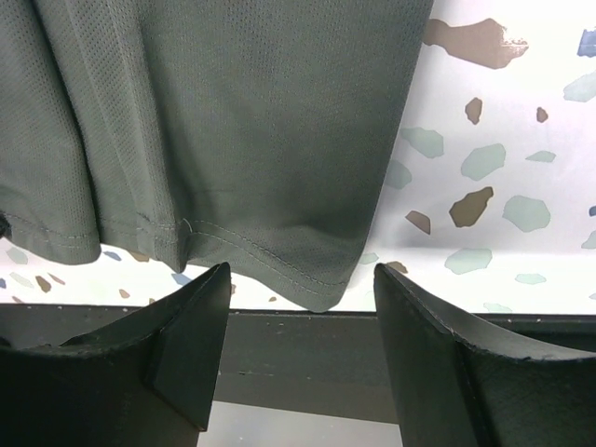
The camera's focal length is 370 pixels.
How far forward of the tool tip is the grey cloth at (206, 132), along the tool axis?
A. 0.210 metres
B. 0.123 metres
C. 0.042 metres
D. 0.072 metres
C
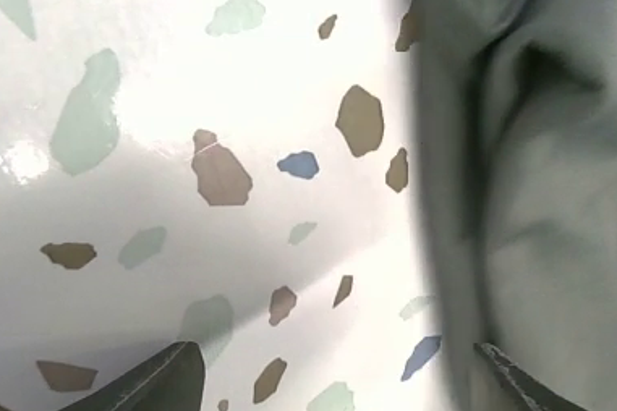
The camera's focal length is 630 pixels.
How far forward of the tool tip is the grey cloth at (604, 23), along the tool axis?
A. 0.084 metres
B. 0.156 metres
A
